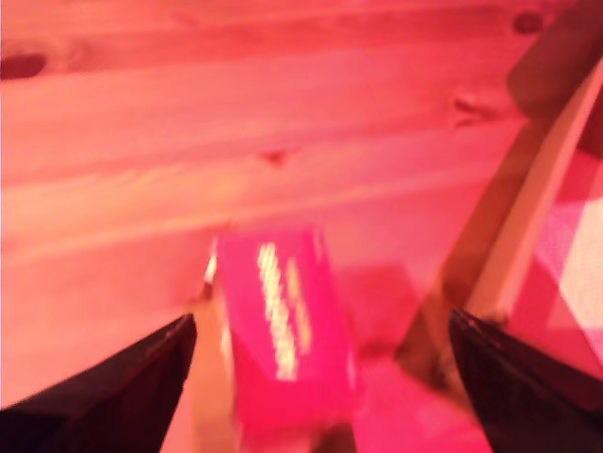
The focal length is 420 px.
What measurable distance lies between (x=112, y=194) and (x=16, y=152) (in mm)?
79

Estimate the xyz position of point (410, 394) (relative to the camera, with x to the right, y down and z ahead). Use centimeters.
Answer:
(5.3, 8.3, 21.5)

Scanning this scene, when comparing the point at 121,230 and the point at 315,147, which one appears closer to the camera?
the point at 121,230

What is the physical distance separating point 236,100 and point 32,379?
0.23 meters

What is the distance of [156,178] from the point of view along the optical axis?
28.5cm

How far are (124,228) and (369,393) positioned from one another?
0.17 metres

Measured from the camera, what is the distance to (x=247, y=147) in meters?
0.31

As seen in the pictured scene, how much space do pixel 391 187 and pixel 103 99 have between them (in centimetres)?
22.6

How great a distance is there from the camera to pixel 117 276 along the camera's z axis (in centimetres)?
24.3

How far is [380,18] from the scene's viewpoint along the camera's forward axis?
0.41m

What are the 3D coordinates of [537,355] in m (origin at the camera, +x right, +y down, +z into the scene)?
(0.052, 0.028, 0.096)

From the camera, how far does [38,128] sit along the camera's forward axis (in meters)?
0.30

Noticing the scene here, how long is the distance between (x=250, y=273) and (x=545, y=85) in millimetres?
338

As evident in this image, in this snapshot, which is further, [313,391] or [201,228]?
[201,228]

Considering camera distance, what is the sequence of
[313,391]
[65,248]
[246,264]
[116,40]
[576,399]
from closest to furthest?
[576,399], [313,391], [246,264], [65,248], [116,40]

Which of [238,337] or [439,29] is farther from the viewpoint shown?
[439,29]

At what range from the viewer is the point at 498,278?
181 mm

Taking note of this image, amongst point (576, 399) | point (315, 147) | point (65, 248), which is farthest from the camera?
point (315, 147)

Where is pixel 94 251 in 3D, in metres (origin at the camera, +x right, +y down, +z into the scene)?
(-0.124, 0.013, 0.252)

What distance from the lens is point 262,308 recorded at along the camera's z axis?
0.15 meters

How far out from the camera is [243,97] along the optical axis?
1.103ft

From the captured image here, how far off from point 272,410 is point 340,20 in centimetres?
37.6

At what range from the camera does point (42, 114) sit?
31.2 cm
